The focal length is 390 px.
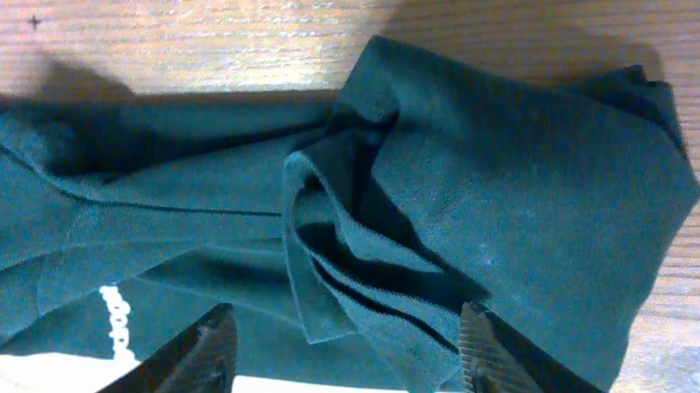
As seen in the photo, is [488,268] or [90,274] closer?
[488,268]

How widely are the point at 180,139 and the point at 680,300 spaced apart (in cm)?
26.2

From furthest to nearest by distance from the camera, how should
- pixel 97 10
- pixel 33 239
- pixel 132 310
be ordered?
pixel 132 310 → pixel 33 239 → pixel 97 10

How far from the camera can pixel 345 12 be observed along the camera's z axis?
0.544ft

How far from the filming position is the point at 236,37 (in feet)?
0.57

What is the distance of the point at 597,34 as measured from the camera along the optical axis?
0.525 ft

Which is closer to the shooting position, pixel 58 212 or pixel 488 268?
pixel 488 268

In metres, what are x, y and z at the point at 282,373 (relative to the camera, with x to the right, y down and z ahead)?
(-0.039, 0.103, 0.224)

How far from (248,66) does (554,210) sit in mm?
143

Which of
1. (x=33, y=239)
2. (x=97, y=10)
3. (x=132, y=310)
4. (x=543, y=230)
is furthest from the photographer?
(x=132, y=310)

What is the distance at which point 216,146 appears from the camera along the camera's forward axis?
0.19m

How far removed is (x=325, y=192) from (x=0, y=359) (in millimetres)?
258

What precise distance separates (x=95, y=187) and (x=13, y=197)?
52mm

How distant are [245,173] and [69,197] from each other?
0.09 m

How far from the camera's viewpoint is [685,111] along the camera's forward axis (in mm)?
166

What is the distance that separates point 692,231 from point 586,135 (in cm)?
9.3

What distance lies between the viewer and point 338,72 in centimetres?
17.4

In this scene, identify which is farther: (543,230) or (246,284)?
(246,284)

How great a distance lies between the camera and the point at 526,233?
0.15 metres

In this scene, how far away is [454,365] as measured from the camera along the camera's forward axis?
170mm

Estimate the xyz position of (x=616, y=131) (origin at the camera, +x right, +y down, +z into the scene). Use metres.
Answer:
(0.099, -0.024, 0.142)

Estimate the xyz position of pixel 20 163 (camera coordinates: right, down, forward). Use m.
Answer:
(-0.165, -0.016, 0.189)

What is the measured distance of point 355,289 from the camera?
0.539ft
